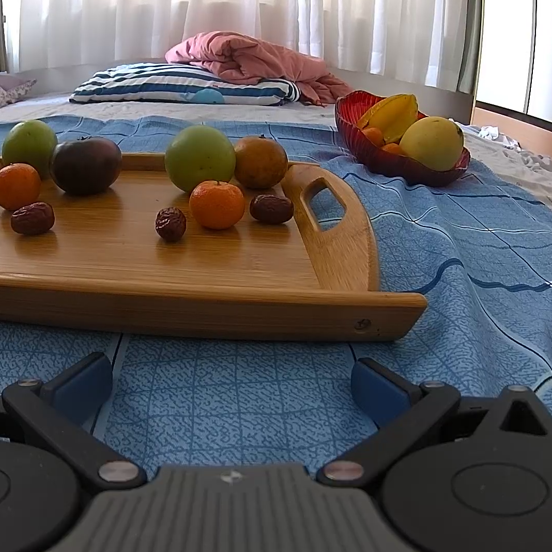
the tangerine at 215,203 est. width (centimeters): 3.7
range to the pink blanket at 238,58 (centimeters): 105.3
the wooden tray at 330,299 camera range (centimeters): 16.4
